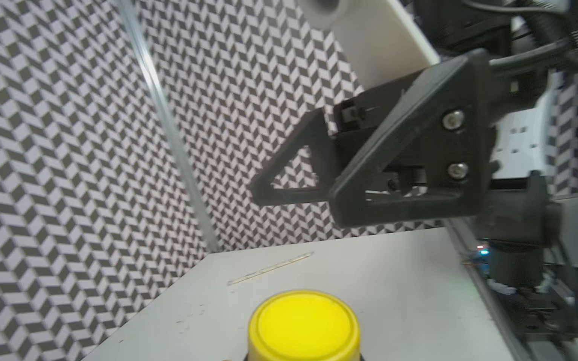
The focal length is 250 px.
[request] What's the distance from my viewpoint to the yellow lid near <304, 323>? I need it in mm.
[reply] Approximately 69 mm.
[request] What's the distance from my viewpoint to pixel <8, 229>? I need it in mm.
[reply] Approximately 435 mm.
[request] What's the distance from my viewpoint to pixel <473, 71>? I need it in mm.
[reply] Approximately 107 mm.
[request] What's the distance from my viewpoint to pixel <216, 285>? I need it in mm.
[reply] Approximately 596 mm.
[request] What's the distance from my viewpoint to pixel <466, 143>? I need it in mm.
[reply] Approximately 113 mm.
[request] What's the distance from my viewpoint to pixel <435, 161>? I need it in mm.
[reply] Approximately 121 mm.
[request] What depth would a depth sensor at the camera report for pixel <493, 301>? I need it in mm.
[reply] 329 mm or so.
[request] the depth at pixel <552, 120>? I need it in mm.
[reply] Roughly 529 mm.
